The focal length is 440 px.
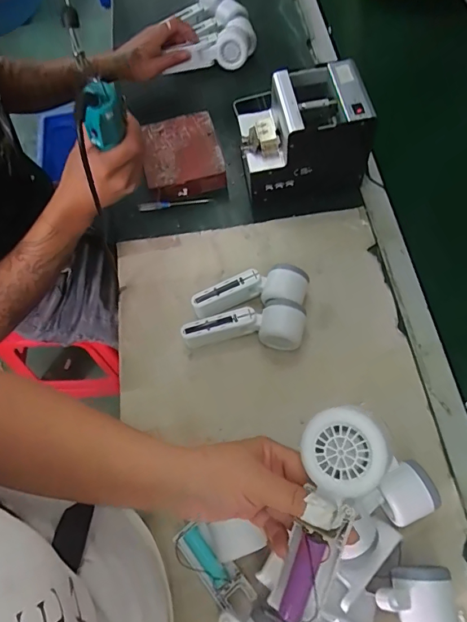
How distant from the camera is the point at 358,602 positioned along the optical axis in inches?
17.78

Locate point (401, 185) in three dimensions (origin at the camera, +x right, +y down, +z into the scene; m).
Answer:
(0.455, -0.340, 1.188)

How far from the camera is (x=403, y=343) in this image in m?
0.593

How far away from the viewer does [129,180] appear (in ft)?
1.739

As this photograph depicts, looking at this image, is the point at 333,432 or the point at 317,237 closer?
the point at 333,432

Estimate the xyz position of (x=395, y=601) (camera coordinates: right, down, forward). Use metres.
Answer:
(0.158, 0.285, 0.428)

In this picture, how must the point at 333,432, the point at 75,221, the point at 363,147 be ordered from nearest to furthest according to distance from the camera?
1. the point at 333,432
2. the point at 75,221
3. the point at 363,147

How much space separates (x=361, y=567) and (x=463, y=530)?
0.437 feet

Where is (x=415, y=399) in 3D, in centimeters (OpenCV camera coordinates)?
(23.6, 11.5, 56.8)

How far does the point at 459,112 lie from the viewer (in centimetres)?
105.3

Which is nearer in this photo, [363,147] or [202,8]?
[363,147]

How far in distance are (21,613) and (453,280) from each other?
116.3cm

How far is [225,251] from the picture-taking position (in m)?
0.681

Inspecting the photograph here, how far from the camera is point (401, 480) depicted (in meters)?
0.496

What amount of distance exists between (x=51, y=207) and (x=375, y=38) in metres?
0.844

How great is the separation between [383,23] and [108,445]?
1051 millimetres

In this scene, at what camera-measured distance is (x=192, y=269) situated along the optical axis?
675 millimetres

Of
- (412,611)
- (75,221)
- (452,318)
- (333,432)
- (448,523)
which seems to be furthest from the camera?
(452,318)

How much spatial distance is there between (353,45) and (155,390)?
2.941 feet

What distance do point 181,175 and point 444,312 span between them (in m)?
0.793

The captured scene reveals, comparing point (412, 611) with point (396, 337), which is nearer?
point (412, 611)

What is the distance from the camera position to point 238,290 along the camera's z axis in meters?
0.608

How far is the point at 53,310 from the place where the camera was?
0.814 m
